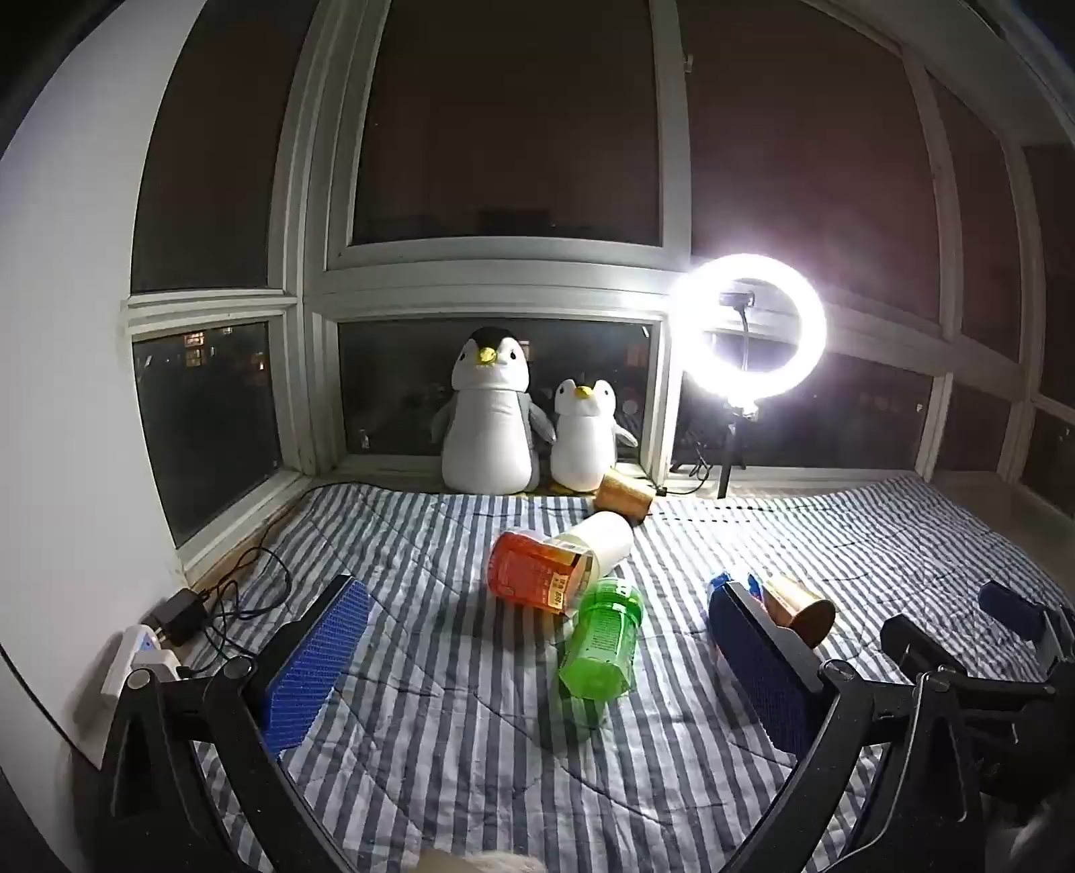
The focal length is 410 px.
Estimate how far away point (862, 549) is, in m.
0.53
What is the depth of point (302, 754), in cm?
23.7
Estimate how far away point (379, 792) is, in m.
0.22
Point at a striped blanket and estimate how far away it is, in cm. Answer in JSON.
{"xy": [449, 738], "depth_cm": 28.2}
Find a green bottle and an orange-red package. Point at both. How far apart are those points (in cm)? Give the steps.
Green bottle: at (598, 665), depth ≈ 31.4 cm
Orange-red package: at (531, 571), depth ≈ 42.2 cm
Difference across the image ≈ 8.0 cm
Depth difference = 42.2 − 31.4 = 10.8 cm
Total distance = √(difference across the image² + depth difference²) = √(8.0² + 10.8²) = 13.4 cm
